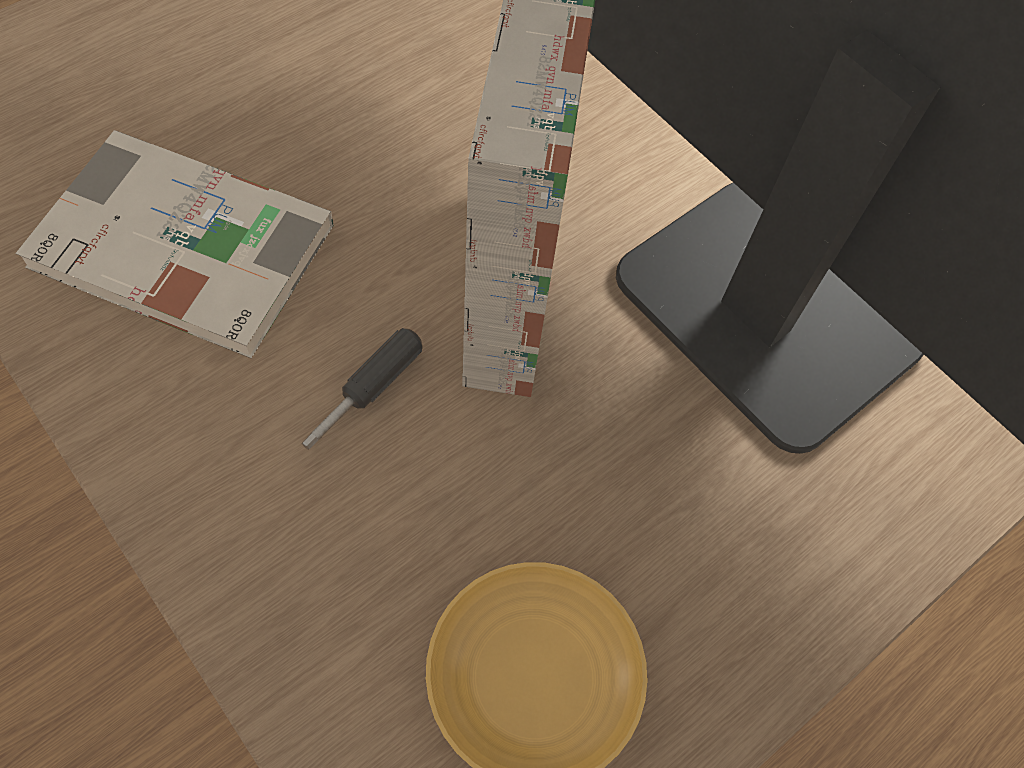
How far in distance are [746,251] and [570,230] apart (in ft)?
0.538

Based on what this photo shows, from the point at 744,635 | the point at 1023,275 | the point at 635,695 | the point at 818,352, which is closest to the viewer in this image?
the point at 1023,275

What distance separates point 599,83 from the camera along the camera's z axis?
0.910 m

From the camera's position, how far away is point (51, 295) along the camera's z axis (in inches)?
30.41

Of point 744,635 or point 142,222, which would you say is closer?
point 744,635

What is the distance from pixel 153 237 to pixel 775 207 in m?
0.480

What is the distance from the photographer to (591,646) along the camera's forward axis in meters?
0.664

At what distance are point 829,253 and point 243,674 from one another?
0.488 metres

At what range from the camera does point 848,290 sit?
31.74 inches

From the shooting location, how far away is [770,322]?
0.756 metres

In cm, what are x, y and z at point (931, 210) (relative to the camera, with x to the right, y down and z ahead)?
(25.9, -10.7, 60.2)

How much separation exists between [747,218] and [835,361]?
0.148 m

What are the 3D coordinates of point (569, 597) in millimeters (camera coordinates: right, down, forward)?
(40, 147, 671)

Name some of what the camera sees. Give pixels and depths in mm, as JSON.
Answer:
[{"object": "book", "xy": [179, 242], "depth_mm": 778}, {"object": "box", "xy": [520, 186], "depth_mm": 533}]

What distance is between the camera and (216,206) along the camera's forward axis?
2.611ft

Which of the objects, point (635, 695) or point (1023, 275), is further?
point (635, 695)

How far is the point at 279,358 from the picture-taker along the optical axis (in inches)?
29.85

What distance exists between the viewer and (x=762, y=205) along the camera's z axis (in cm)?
72.7
